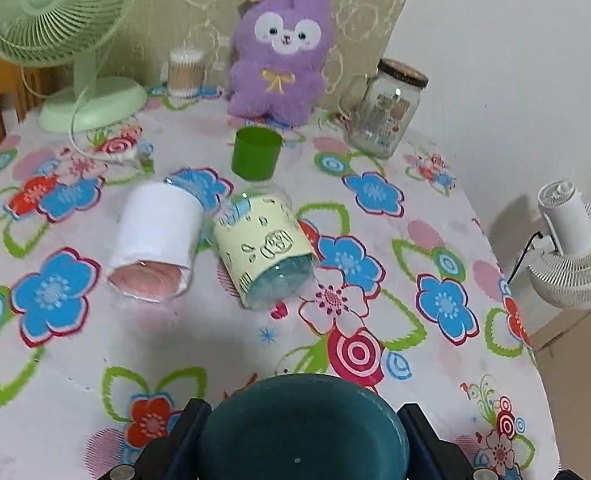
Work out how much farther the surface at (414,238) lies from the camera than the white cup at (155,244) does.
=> ~0.171 m
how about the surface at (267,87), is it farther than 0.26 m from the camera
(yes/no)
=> yes
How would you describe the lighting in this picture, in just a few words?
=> Bright, soft and fairly even
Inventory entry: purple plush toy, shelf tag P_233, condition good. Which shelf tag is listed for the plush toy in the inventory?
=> The plush toy's shelf tag is P_233.
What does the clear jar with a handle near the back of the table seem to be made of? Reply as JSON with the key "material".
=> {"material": "glass"}
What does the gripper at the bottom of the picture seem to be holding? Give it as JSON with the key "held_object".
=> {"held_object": "a dark teal rounded object"}
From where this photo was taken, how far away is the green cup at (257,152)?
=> ~0.368 m
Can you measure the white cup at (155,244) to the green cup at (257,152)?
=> ~0.181 m
